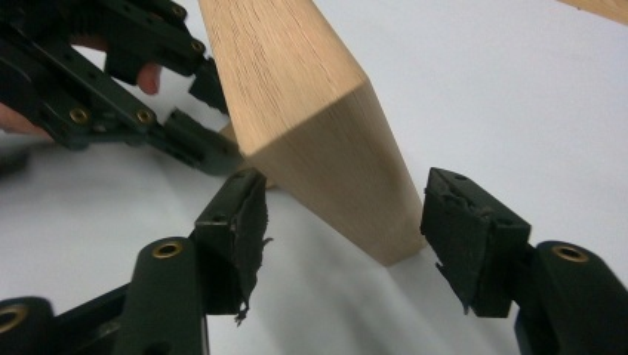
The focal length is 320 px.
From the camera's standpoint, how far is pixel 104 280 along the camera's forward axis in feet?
0.539

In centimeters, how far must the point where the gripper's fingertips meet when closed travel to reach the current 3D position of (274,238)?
7.2

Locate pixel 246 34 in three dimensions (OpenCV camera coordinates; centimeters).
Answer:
(-1.5, -3.4, 7.5)

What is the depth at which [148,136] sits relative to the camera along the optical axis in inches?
5.56

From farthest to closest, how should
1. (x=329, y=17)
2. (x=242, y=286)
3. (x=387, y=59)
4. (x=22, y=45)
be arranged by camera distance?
1. (x=329, y=17)
2. (x=387, y=59)
3. (x=22, y=45)
4. (x=242, y=286)

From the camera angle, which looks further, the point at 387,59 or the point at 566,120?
the point at 387,59

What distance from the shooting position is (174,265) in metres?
0.063

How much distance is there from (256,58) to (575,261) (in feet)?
0.256

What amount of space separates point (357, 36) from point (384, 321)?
227mm

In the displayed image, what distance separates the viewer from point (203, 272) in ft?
0.234

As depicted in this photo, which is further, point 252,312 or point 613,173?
point 613,173

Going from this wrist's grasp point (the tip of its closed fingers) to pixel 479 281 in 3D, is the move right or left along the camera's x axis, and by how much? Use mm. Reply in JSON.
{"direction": "right", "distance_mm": 29}

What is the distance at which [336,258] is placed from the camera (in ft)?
0.543

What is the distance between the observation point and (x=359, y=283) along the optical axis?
0.517 ft

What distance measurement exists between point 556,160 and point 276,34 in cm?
19.7

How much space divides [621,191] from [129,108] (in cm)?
25.6

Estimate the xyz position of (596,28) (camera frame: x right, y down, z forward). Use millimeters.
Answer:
(233, -123, 263)

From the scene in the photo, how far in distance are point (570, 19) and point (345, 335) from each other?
31.7 cm

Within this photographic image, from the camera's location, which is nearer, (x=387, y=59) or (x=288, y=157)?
(x=288, y=157)

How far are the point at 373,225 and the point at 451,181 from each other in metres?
0.034

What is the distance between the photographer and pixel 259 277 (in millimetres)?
162

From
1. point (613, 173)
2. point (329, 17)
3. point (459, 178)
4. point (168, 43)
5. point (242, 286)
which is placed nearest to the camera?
point (242, 286)

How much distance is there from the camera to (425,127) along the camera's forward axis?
0.212m

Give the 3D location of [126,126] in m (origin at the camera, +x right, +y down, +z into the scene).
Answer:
(-0.082, -0.023, 0.141)

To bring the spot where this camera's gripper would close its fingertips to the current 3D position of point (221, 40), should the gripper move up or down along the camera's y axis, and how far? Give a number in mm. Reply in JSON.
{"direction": "up", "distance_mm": 42}

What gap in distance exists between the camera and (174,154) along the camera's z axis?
0.152 m

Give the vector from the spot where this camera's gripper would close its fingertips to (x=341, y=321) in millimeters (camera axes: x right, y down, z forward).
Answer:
(4, 58, 36)
